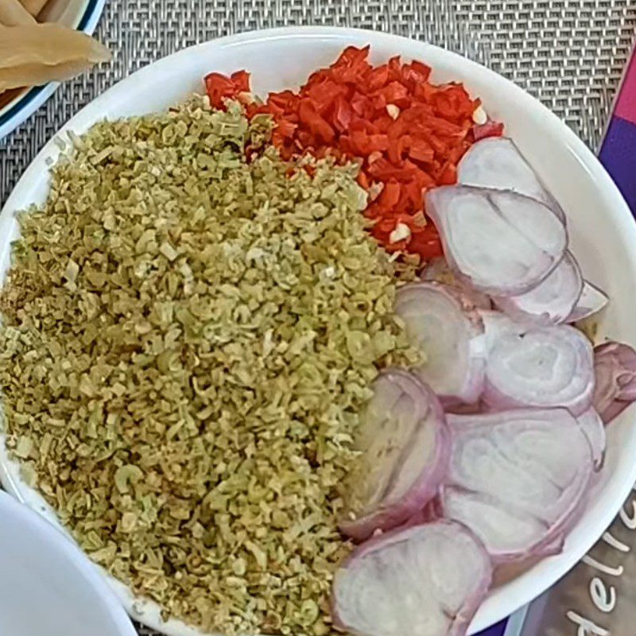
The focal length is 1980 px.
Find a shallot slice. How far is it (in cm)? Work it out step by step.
Location: (396, 455)
Endpoints: (364, 538), (416, 378)
Size in pixels = √((416 − 364)² + (538 − 378)²) = 168 px
Real size ≈ 3.7 cm
Depth = focal length × real size / size in pixels = 1980 × 3.7 / 168 = 43.6 cm
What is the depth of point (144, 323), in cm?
44.0
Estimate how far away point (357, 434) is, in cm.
44.0
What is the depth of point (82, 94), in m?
0.511
